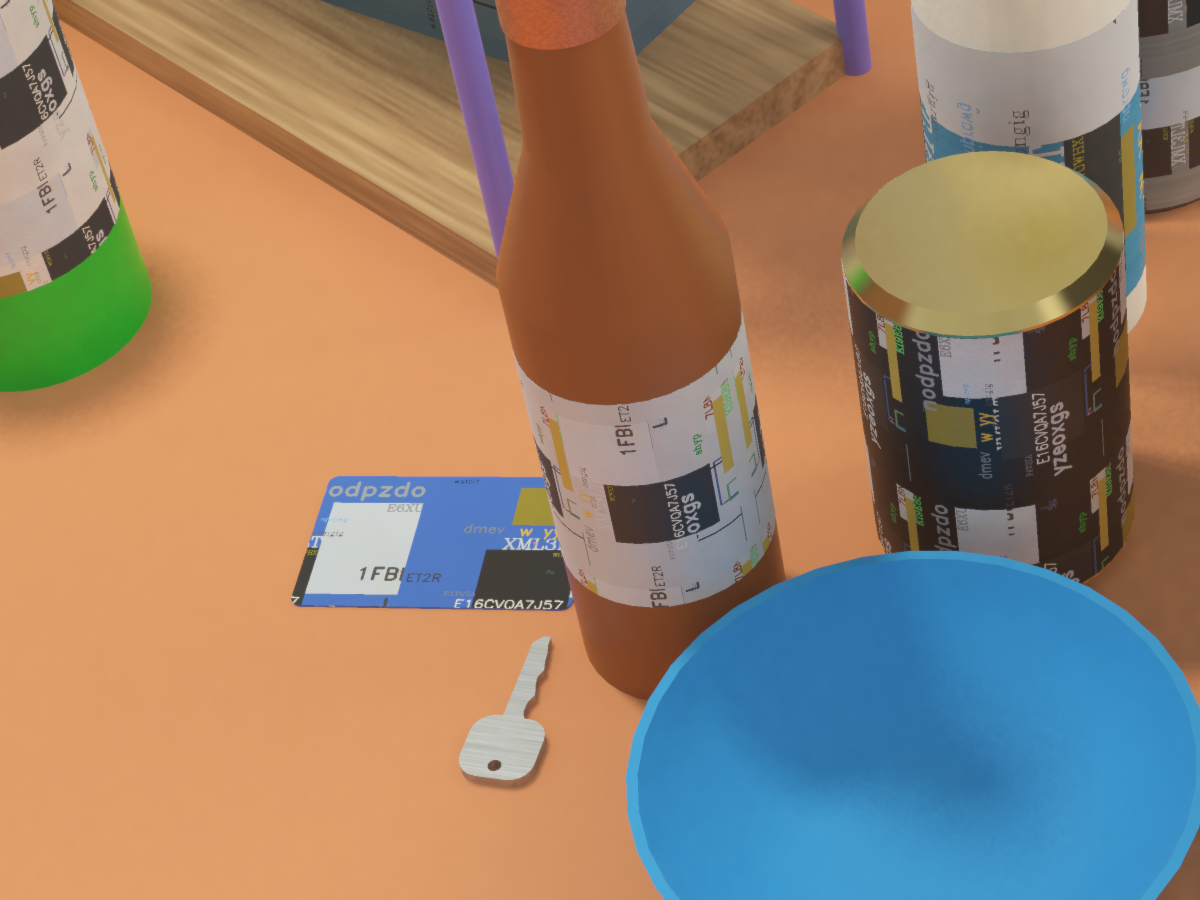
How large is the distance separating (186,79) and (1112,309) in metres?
0.42

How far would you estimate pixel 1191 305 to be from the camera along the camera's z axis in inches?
34.25

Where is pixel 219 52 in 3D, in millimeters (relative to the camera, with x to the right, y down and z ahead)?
(-138, -144, 1025)

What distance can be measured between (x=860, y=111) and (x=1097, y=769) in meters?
0.31

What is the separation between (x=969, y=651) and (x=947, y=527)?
1.40 inches

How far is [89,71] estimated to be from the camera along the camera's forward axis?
105.7cm

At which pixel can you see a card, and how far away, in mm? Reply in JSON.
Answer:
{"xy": [434, 545], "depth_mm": 846}

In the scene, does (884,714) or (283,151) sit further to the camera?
(283,151)

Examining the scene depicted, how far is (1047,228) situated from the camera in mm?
738

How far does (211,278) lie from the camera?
95.6 cm

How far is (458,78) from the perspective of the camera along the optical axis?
85.2 centimetres

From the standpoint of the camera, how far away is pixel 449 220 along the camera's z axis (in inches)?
36.74

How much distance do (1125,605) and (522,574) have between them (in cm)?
17.5

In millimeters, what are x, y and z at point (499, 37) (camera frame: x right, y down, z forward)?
(-35, -144, 984)

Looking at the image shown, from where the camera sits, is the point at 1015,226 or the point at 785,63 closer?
the point at 1015,226

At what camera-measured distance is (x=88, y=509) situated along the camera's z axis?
88.3 centimetres

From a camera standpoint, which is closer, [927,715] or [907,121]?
[927,715]

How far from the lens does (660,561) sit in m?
0.75
